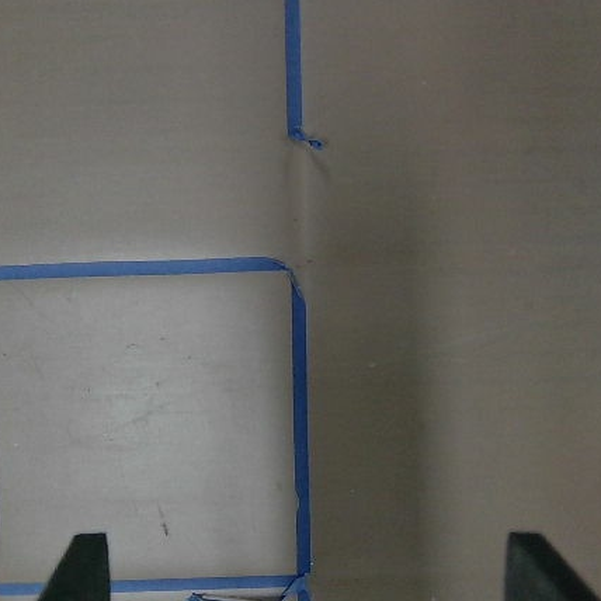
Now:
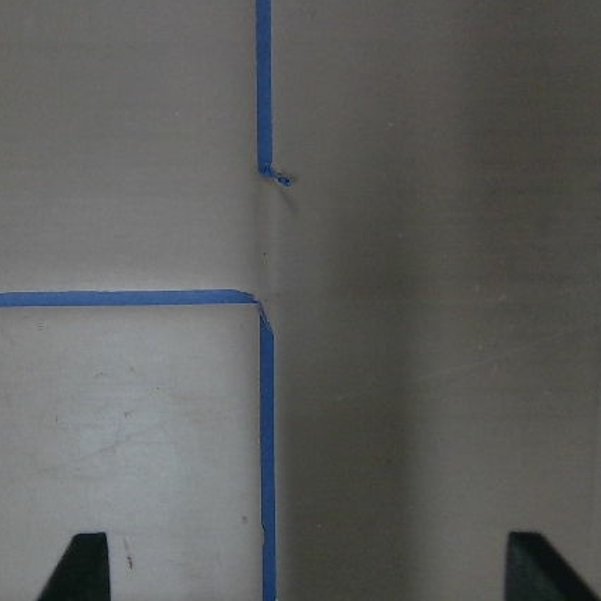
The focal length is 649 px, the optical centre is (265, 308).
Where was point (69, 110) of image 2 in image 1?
[91, 74]
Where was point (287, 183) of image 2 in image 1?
[318, 146]
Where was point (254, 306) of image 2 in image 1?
[286, 274]
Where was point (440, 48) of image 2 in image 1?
[475, 1]
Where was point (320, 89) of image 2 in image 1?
[351, 47]
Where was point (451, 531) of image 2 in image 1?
[484, 494]
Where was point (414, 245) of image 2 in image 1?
[448, 207]
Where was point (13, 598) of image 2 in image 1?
[50, 567]
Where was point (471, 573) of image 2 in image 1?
[503, 534]
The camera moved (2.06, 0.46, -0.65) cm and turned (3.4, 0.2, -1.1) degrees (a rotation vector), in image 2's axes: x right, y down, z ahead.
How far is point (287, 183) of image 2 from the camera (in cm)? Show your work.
In image 1: (318, 146)
Lens distortion: small
Corrected for the turn = (318, 146) rotated by (-3.4, -0.2, 1.1) degrees = (318, 187)
Parallax in x = 318 - 287 = 31 px
Pixels from centre = 318 - 265 = 53 px
Depth = (focal length × move right - pixels from centre × move ahead) / parallax = (649 × 2.06 - 53 × (-0.65)) / 31 = (1336.94 - (-34.45)) / 31 = 1371.39 / 31 = 44.2 cm
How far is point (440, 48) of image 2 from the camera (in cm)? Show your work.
In image 1: (475, 1)
Lens distortion: small
Corrected for the turn = (475, 1) rotated by (-3.4, -0.2, 1.1) degrees = (473, 51)
Parallax in x = 473 - 440 = 33 px
Pixels from centre = 473 - 265 = 208 px
Depth = (focal length × move right - pixels from centre × move ahead) / parallax = (649 × 2.06 - 208 × (-0.65)) / 33 = (1336.94 - (-135.2)) / 33 = 1472.14 / 33 = 44.6 cm
